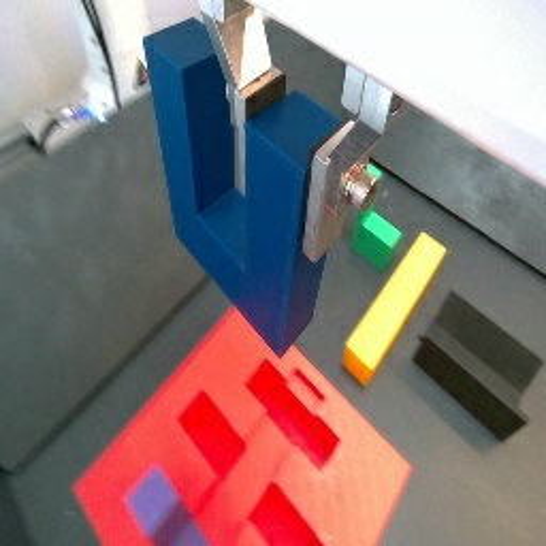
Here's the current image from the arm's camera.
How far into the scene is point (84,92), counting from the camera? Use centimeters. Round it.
approximately 64 cm

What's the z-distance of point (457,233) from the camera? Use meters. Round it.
approximately 0.55 m

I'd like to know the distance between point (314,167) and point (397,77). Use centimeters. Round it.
approximately 5 cm

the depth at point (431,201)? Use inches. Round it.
approximately 23 in

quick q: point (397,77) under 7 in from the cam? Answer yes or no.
yes

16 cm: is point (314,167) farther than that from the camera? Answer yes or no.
no

